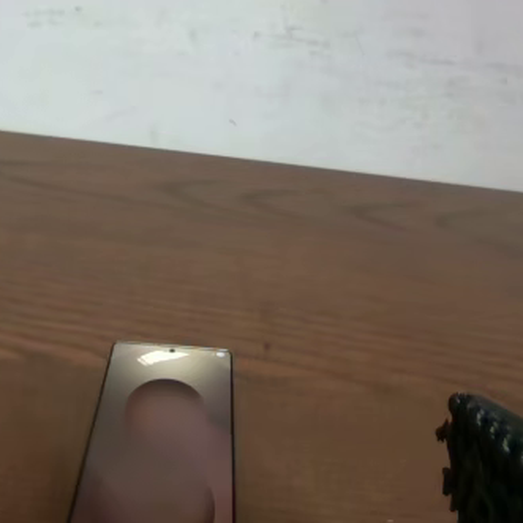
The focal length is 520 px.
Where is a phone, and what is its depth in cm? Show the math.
Location: (160, 452)
Edge pixels: (90, 432), (233, 432)
Apparent size = 233 − 90 = 143 px
Physical size ≈ 7.6 cm
Depth = focal length × physical size ÷ apparent size = 520 × 7.6 ÷ 143 = 27.6 cm
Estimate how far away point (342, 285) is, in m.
0.42
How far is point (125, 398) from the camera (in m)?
0.29
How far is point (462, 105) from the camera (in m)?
0.57
